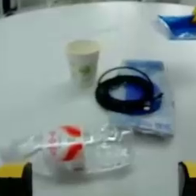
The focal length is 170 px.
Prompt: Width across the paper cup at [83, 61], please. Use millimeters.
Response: 58 millimeters or so.

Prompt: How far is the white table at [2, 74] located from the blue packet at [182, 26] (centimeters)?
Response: My estimate is 45.7 centimeters.

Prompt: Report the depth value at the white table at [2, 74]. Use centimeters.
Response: Roughly 37.2 centimeters.

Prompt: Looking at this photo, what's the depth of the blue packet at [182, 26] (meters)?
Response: Roughly 0.340 meters.

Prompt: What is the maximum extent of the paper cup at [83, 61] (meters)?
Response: My estimate is 0.095 meters.

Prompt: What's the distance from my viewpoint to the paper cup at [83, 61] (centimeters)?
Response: 30.4 centimeters or so.

